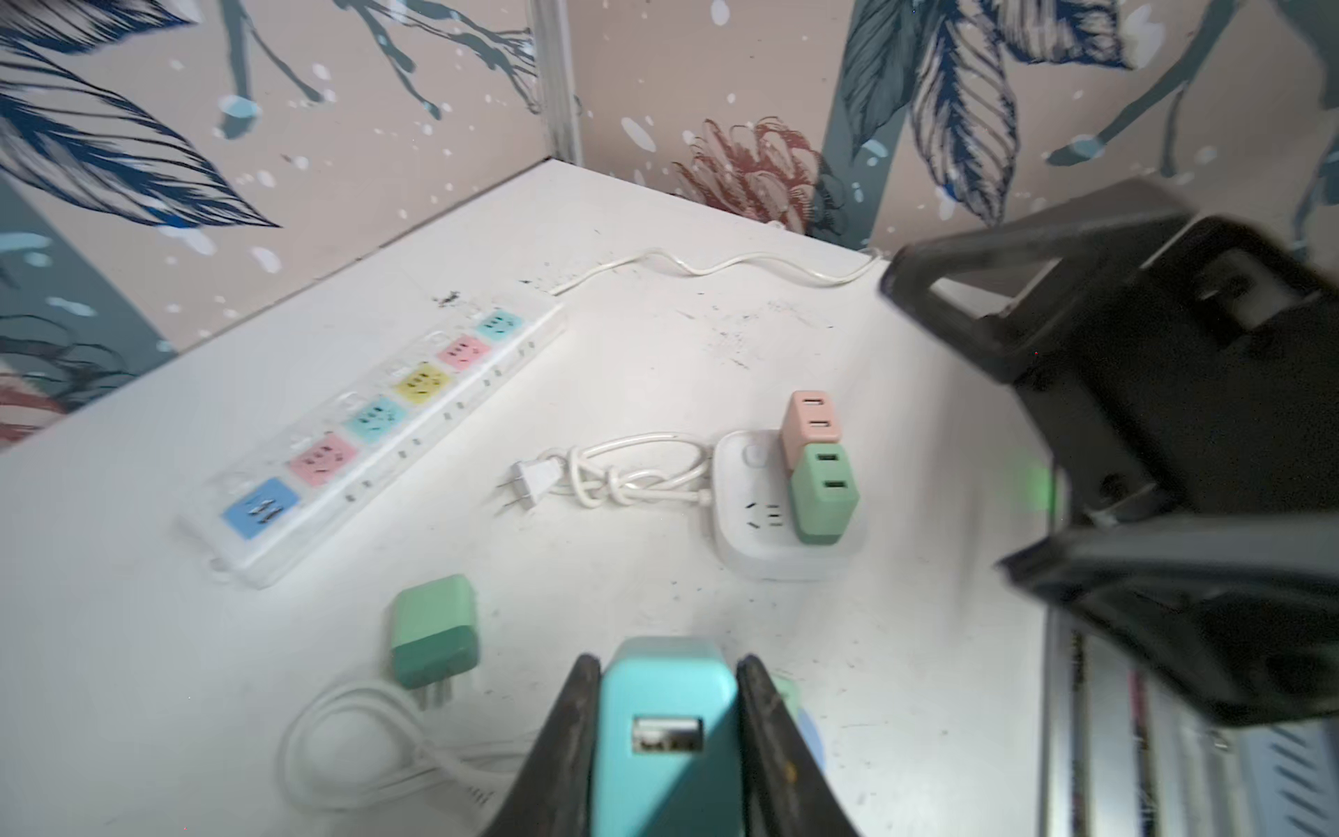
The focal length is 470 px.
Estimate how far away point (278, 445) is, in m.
0.333
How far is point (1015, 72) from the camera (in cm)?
45.1
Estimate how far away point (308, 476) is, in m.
0.317
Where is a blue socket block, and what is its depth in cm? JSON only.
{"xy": [262, 507], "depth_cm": 30.1}
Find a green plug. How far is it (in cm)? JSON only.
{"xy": [825, 495], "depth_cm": 26.2}
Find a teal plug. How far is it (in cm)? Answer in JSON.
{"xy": [667, 734], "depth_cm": 8.1}
